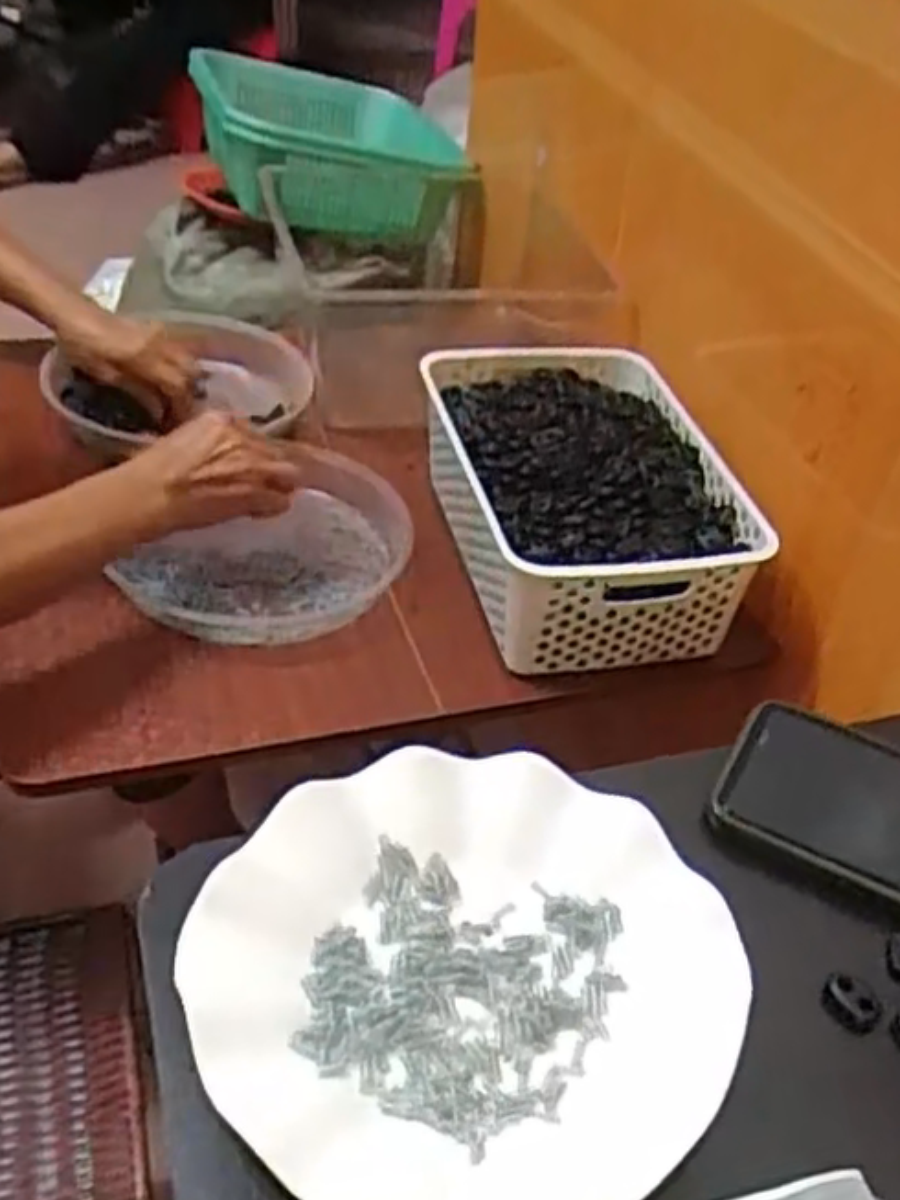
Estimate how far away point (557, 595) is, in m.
0.874
